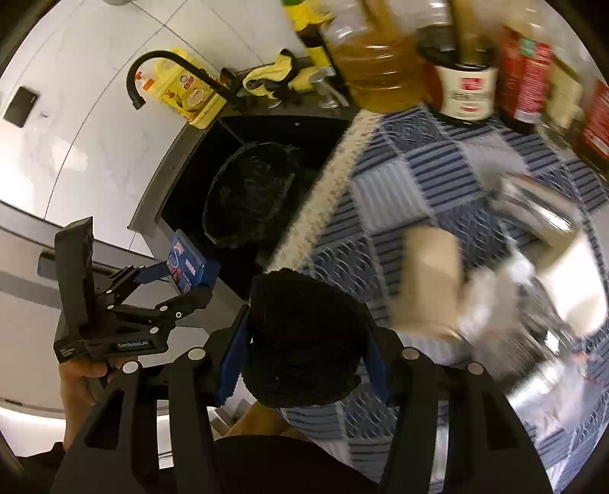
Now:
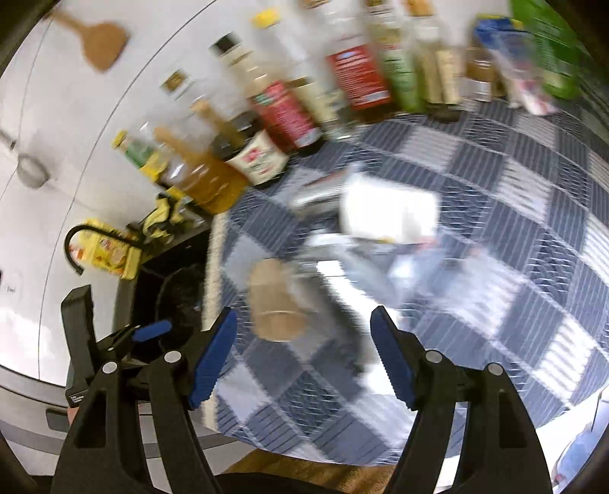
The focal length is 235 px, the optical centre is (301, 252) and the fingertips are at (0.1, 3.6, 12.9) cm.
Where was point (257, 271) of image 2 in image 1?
[434, 243]
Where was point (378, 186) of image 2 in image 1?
[590, 259]
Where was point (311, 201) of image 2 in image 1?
[521, 201]
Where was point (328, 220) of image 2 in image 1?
[517, 231]
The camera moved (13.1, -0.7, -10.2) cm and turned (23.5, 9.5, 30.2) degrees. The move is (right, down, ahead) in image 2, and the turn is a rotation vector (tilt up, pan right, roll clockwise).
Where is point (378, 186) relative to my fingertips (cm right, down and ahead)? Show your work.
Same point in image 1: (590, 259)
Lens distortion: too large to triangulate
Depth ~ 22.3 cm
Right of the camera ~ 7.8 cm
Down from the camera ~ -6.7 cm
Offset = (right, down, depth) - fingertips = (7.8, -6.7, 22.3) - (0.1, 3.6, 12.9) = (7.7, -10.3, 9.4) cm
Between the fingers? no
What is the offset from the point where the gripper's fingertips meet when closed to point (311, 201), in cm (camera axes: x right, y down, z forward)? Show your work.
Same point in image 1: (521, 201)
Lens distortion: too large to triangulate
Depth ~ 28.8 cm
Right of the camera ~ 1.2 cm
Down from the camera ~ -6.4 cm
Offset = (right, down, depth) - fingertips = (1.2, -6.4, 28.8) - (0.1, 3.6, 12.9) = (1.1, -10.0, 15.9) cm
Between the fingers? no
